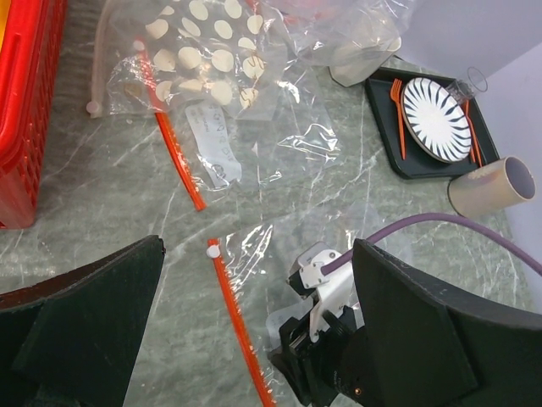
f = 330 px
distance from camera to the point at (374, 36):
0.523 metres
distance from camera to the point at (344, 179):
0.557 metres
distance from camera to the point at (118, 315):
0.108 metres
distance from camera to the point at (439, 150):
0.683 metres
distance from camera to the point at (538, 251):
0.716 metres
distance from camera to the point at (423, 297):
0.082 metres
